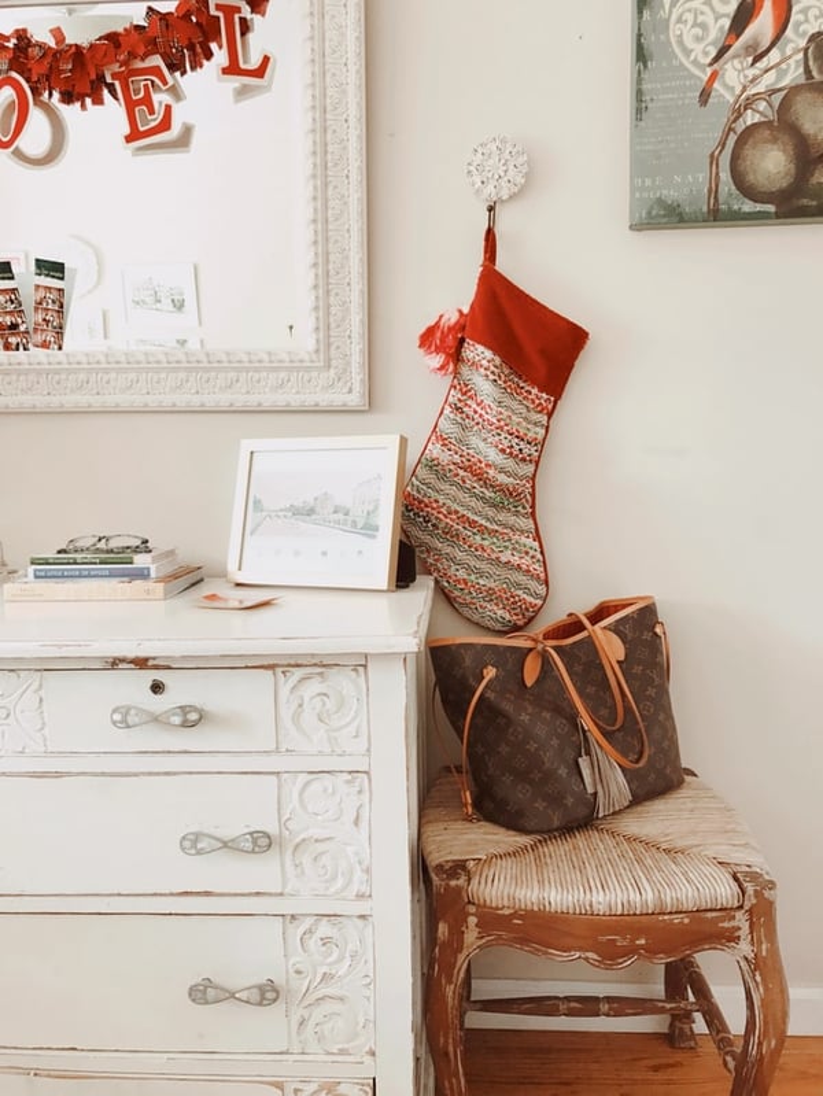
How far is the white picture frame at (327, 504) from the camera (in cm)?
155.5
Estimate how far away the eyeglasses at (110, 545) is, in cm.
169.6
